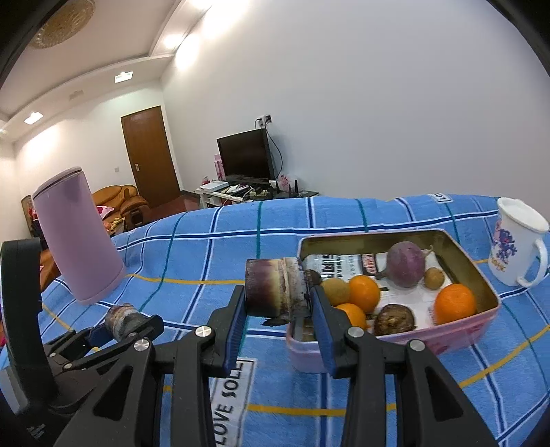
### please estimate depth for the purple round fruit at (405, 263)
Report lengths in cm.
19.2 cm

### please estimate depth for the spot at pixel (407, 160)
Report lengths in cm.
97.8 cm

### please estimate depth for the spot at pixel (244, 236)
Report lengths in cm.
31.7 cm

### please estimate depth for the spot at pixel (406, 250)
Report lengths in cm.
19.7 cm

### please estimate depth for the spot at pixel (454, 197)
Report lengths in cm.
26.3 cm

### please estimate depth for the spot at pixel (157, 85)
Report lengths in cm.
302.1 cm

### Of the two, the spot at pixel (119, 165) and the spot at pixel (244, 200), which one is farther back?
The spot at pixel (119, 165)

